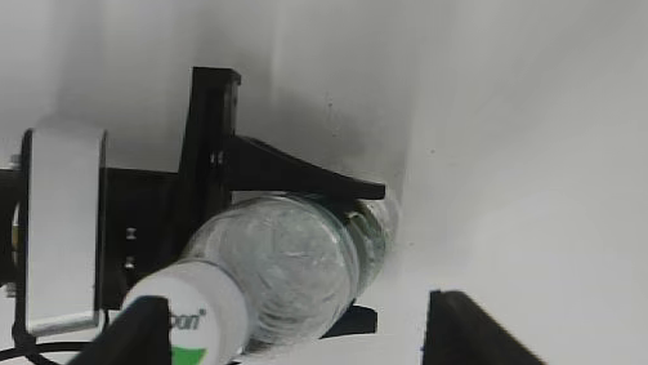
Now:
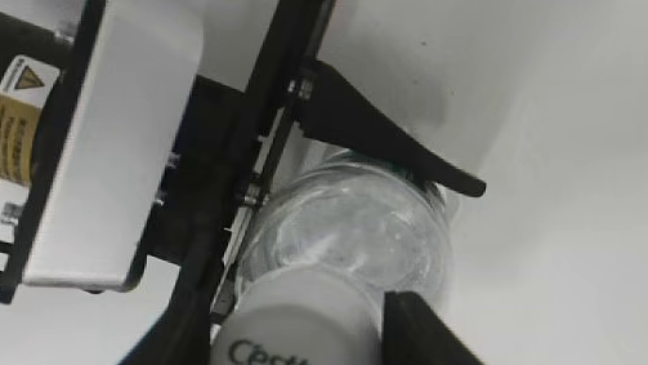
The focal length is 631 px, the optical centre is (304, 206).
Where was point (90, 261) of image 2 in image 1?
[64, 306]
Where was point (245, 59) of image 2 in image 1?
hidden
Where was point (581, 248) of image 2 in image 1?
[508, 218]
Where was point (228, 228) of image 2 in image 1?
hidden
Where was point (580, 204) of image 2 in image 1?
[493, 182]
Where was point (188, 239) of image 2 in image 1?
hidden
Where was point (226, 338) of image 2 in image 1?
moved
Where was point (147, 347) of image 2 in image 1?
on the gripper
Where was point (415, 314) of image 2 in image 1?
on the gripper
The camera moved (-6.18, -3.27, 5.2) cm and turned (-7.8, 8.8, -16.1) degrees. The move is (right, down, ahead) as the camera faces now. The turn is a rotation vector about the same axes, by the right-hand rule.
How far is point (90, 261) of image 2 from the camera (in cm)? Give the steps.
Same point in image 1: (64, 306)
Lens distortion: small
Without the rotation = (64, 306) rotated by (7.8, -8.8, 16.1) degrees = (-60, 135)
Disparity in x = -60 − 90 = -150 px
Pixels from centre = -60 − 304 = -364 px
Depth = (focal length × move right − pixels from centre × move ahead) ÷ disparity = (631 × (-6.18) − (-364) × 5.2) ÷ (-150) = (-3899.58 − (-1892.8)) ÷ (-150) = -2006.78 ÷ (-150) = 13.4 cm
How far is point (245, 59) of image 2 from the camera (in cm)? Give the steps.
Same point in image 1: hidden, so can't triangulate
Estimated depth ≈ 27.0 cm
